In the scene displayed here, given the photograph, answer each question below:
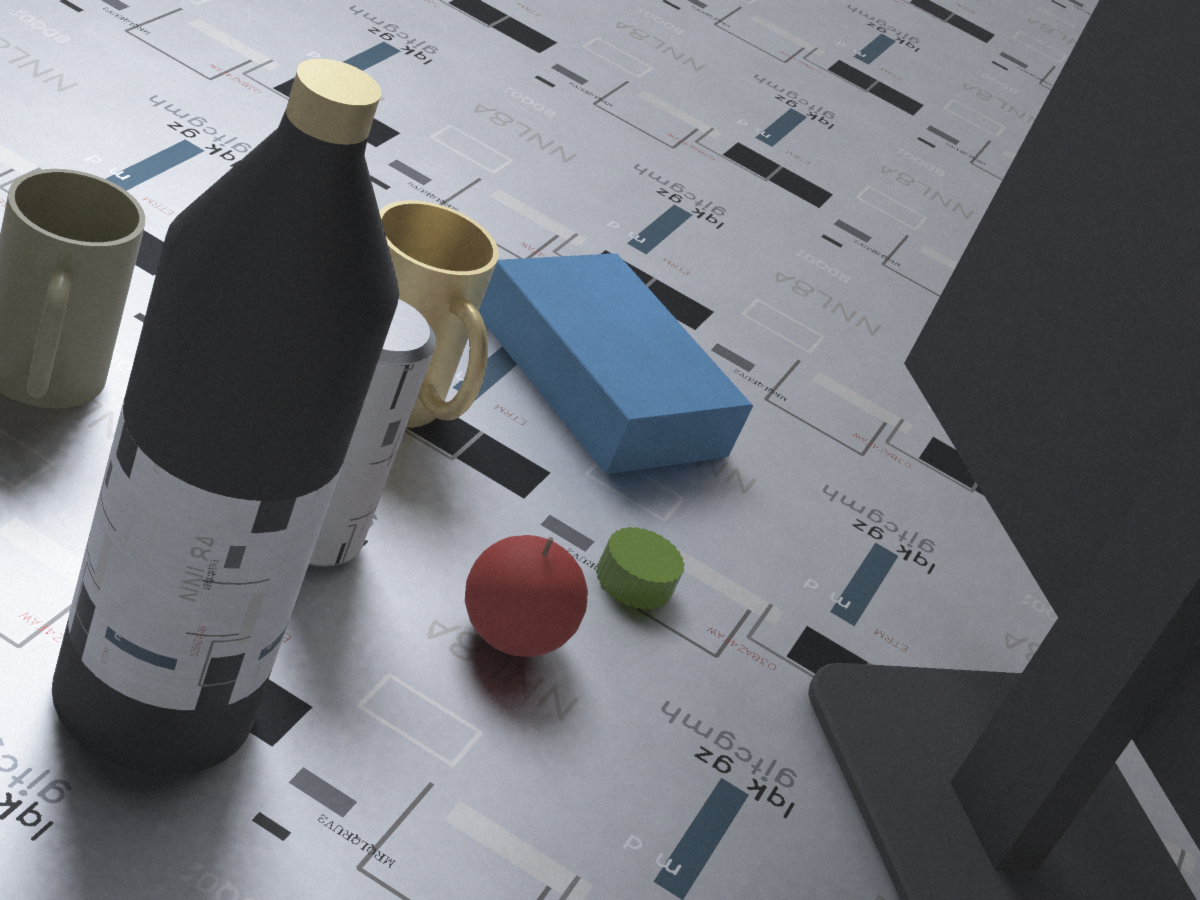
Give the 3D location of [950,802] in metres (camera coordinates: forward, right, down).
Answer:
(0.963, 0.173, 0.174)

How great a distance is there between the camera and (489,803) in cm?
87.0

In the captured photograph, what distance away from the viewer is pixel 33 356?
917 millimetres

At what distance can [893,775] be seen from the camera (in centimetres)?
96.4

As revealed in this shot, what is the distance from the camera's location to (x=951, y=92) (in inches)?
67.98

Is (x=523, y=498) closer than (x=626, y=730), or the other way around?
(x=626, y=730)

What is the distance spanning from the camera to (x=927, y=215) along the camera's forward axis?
1510 mm

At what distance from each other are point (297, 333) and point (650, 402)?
0.427 meters

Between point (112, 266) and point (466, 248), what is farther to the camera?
point (466, 248)

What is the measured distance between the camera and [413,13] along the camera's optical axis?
1.476m

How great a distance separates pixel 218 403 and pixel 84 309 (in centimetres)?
27.0

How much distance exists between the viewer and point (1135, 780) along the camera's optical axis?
104.4cm

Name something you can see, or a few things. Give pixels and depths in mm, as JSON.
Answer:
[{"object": "box", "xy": [613, 362], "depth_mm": 1113}, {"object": "bottle", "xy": [230, 438], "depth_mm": 714}]

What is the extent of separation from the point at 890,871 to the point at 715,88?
806mm

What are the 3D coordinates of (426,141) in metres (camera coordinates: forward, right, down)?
(1.327, -0.118, -0.210)

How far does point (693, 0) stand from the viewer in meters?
1.688

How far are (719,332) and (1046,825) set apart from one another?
0.445 metres

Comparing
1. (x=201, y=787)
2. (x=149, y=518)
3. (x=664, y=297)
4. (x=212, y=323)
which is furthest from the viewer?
(x=664, y=297)
